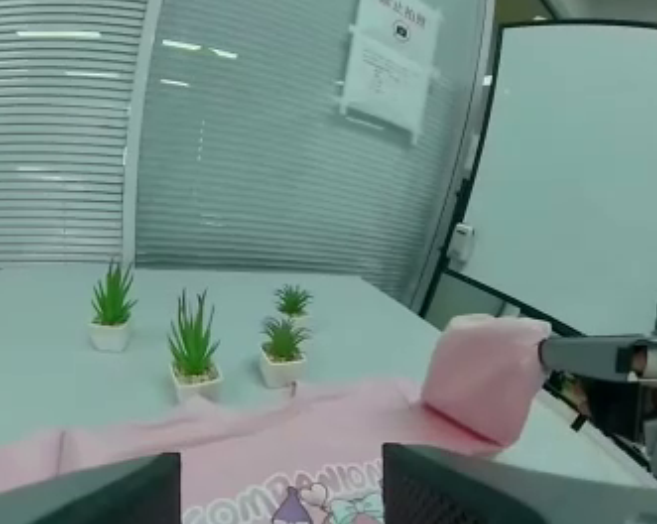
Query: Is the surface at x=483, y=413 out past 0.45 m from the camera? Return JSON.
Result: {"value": false}
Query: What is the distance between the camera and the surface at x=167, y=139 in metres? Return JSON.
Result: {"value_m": 0.659}
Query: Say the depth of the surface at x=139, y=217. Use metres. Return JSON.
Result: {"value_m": 0.675}
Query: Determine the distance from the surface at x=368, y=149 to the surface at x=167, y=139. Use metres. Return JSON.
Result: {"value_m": 0.596}
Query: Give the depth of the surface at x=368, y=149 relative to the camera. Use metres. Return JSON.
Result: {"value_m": 0.960}
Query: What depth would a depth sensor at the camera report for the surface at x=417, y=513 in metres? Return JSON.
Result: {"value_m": 0.064}
